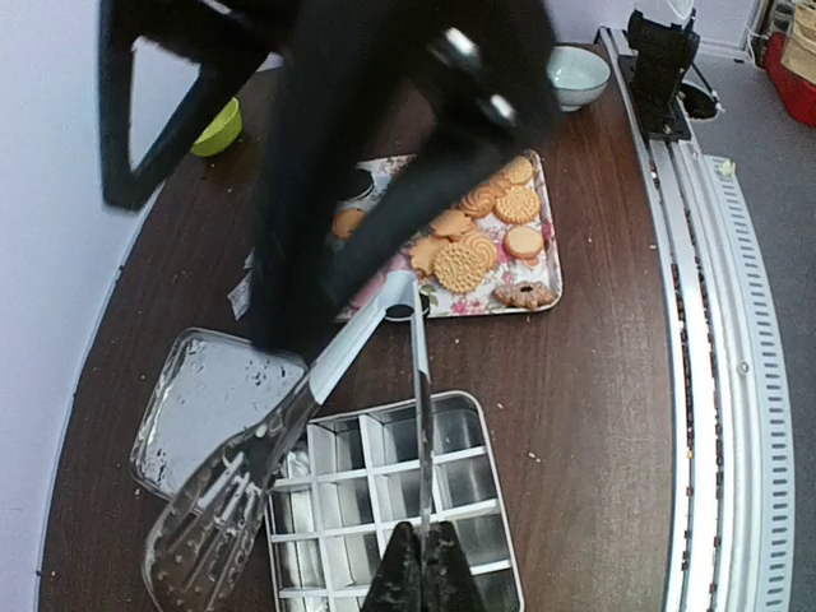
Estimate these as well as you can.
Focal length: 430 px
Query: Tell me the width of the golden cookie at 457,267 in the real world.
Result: Approx. 48 millimetres
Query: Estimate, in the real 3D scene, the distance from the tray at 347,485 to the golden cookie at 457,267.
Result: Approx. 212 millimetres
